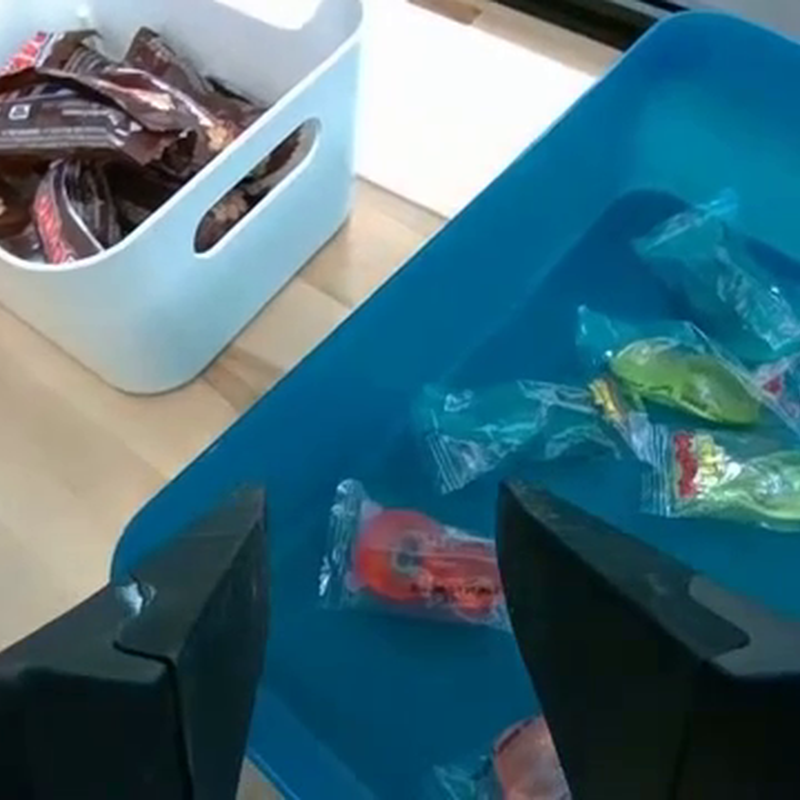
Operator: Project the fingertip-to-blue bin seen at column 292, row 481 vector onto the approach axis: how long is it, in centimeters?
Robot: 8.7 centimetres
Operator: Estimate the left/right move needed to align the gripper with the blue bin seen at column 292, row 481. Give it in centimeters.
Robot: left: 2.3 centimetres
